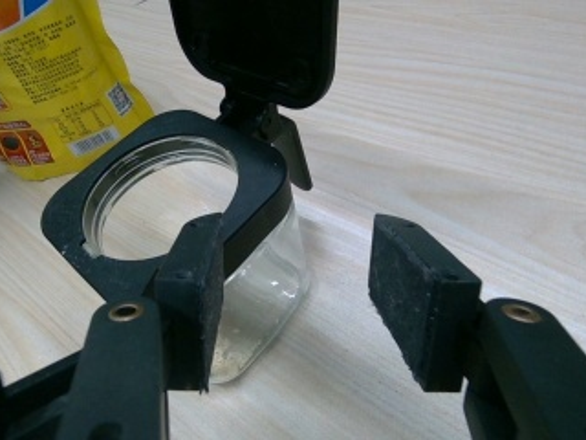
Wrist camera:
Pixel <308, 116> has a depth from the camera of 278mm.
Looking through the camera, pixel <2, 208> is about 267mm away.
Measured from the camera, pixel <394, 402> sits behind pixel <409, 352> by 76mm.
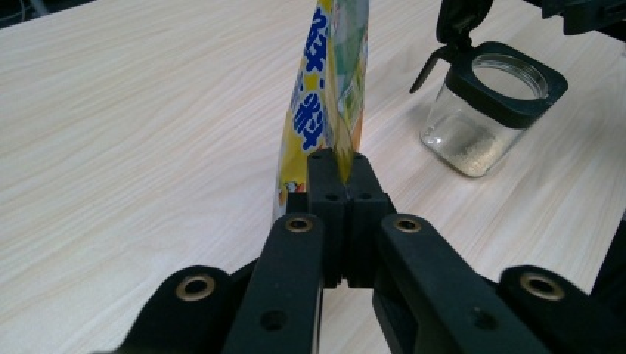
Pixel <229, 266> has a depth from the camera of 227mm.
Looking through the camera, pixel <575, 149> is about 321mm away.
Measured from the camera, pixel <229, 27> sits behind pixel <303, 247> by 332mm.
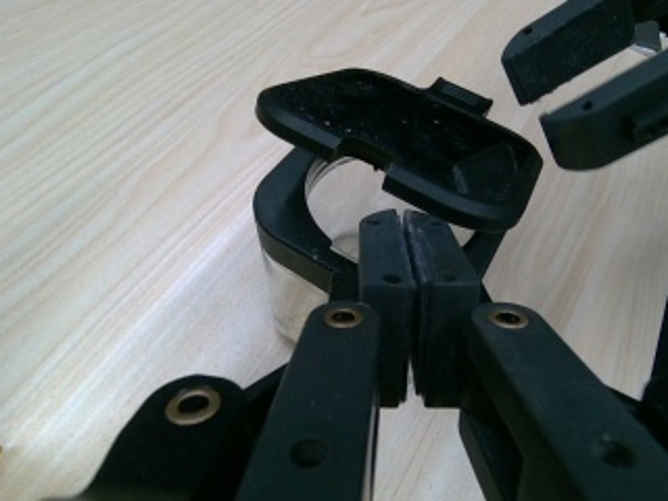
Pixel <608, 343> has a depth from the camera of 208mm.
Looking through the camera, pixel <159, 224> is about 236mm away.
Measured from the camera, pixel <165, 19> sits behind pixel <147, 312> by 127mm.
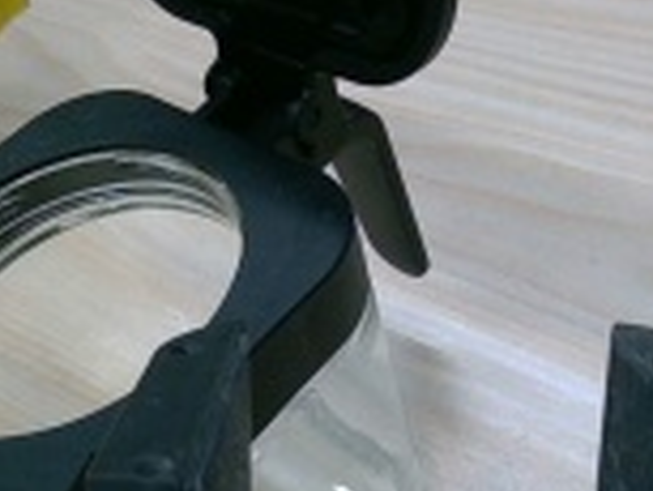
Pixel <569, 134> has a depth from the camera of 261mm.
Looking through the camera, pixel <586, 322> is about 215mm away.
Measured from the camera, pixel <497, 134> sits behind pixel <206, 134> by 111mm.
